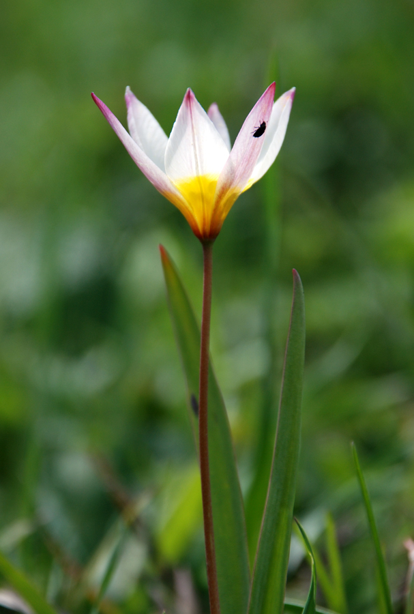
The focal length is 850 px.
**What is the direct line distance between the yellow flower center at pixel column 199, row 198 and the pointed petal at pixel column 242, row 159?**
1.6 cm

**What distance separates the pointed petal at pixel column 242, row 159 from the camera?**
19.3 cm

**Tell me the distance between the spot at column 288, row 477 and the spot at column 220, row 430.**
2.7 cm

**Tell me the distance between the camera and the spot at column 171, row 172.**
20.2 cm

